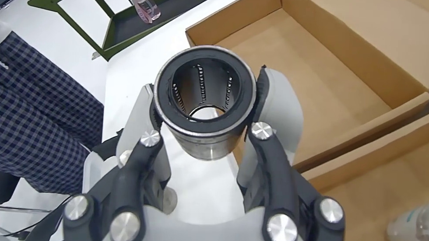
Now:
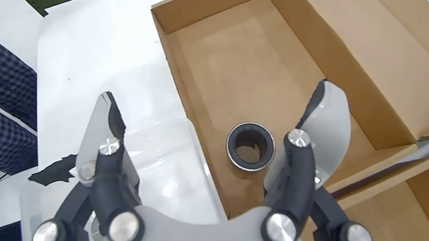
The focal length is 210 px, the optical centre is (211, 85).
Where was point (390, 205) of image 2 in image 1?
out of view
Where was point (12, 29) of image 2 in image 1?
[88, 82]
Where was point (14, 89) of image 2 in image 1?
[88, 121]
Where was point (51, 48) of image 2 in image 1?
[116, 77]
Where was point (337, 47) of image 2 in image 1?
[341, 29]
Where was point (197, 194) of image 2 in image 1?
[228, 176]
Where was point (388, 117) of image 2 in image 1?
[400, 77]
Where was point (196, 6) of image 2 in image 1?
[221, 25]
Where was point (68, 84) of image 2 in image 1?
[127, 100]
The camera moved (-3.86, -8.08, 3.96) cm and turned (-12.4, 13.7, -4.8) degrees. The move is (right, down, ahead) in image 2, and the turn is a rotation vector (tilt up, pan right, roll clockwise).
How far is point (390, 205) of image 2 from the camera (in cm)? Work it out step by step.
In image 1: out of view, so can't triangulate
Estimated depth ≈ 22.5 cm
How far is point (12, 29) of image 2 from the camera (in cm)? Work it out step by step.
In image 1: (88, 82)
Lens distortion: too large to triangulate
Estimated depth ≈ 132.6 cm
